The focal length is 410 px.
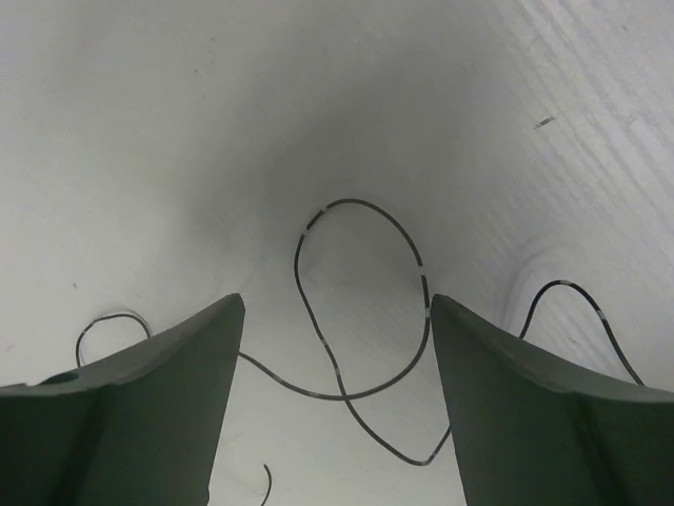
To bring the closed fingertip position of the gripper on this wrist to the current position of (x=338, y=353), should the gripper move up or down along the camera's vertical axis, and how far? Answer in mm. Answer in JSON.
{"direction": "down", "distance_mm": 24}

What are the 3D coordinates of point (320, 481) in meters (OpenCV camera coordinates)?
(-0.010, 0.124, 0.228)

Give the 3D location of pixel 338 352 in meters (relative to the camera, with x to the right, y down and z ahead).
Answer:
(0.000, 0.041, 0.179)

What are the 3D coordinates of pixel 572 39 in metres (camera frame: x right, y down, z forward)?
(0.062, -0.058, 0.107)

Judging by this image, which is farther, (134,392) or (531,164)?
(531,164)

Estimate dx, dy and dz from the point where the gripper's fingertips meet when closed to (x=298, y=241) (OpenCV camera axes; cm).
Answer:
(-1.4, -2.4, 0.7)

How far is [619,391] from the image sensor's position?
64 millimetres

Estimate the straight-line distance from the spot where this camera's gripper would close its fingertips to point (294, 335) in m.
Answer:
0.039

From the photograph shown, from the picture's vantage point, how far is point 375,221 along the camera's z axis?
0.145 m

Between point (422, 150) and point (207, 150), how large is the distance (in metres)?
0.076

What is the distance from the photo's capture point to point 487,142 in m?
0.124

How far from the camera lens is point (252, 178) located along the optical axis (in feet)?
0.488

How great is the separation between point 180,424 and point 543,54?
0.431ft

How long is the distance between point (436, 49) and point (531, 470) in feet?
0.349

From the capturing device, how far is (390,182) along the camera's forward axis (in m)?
0.137

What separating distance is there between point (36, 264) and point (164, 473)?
0.165m

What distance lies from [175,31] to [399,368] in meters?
0.150

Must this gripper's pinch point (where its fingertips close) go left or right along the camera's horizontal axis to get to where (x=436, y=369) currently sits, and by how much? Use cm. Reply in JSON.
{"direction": "right", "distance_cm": 4.2}

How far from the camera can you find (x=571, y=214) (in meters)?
0.128

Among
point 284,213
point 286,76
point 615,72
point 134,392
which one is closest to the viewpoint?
point 134,392

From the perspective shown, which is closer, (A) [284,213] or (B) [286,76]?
(B) [286,76]

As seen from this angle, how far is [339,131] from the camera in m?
0.133

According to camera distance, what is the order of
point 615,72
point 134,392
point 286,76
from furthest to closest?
point 286,76, point 615,72, point 134,392

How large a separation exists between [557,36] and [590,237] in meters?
0.061

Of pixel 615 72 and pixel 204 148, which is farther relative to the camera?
pixel 204 148

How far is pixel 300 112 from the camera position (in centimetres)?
13.3

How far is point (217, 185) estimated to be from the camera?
0.503 feet
